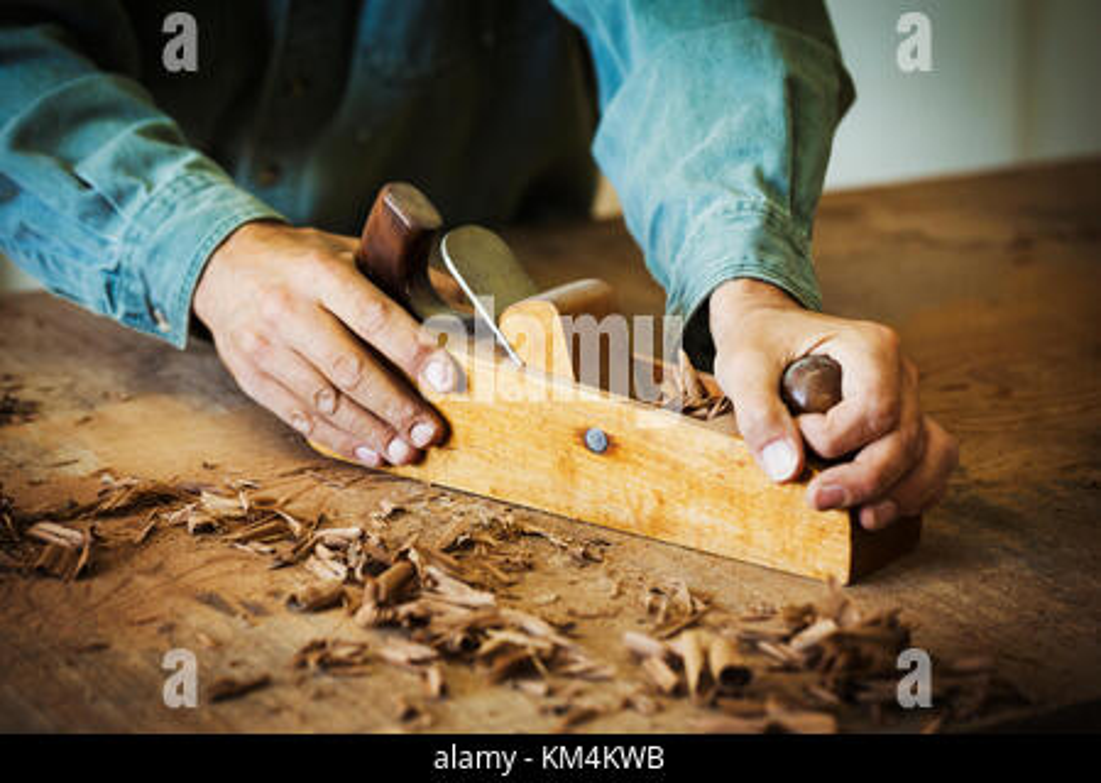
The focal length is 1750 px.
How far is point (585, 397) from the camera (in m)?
0.831
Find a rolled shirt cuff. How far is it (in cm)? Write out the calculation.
Location: (179, 250)
Edge pixels: (130, 326), (223, 174)
Span in the image = sqrt((223 - 130)^2 + (326 - 174)^2) = 178 px
Actual span: about 9.6 cm
Depth = focal length * actual span / span in the image = 1750 * 9.6 / 178 = 94.4 cm
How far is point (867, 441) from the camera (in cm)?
78.6
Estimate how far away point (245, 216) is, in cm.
93.0
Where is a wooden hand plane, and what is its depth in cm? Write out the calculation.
Location: (603, 429)
Edge pixels: (358, 263), (867, 571)
Span in the image = sqrt((867 - 358)^2 + (571 - 263)^2) = 595 px
Actual span: about 28.6 cm
Depth = focal length * actual span / span in the image = 1750 * 28.6 / 595 = 84.1 cm
